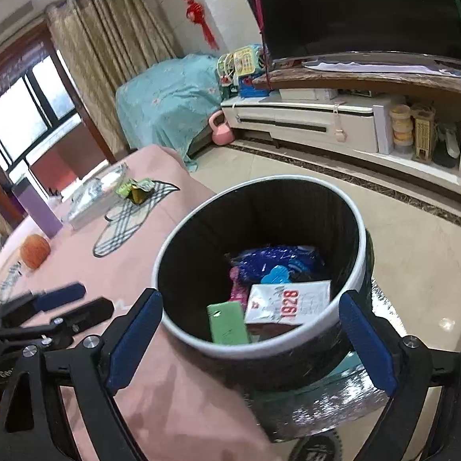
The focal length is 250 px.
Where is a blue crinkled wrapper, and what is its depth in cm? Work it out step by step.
Location: (276, 261)
Endpoints: (236, 266), (323, 262)
Size in the image = √((323 - 236)² + (266 - 262)²) = 87 px
Actual size ≈ 10.6 cm
Distance from the camera = focal length · actual size / size in the image = 250 · 10.6 / 87 = 30.5 cm
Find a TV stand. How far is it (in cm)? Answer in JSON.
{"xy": [323, 118], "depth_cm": 99.0}
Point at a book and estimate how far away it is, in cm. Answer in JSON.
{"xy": [93, 197], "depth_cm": 51.0}
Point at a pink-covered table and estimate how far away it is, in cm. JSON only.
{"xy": [172, 388], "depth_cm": 16.4}
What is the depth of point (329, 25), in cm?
78.7
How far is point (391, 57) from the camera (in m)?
0.693
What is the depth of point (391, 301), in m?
0.581
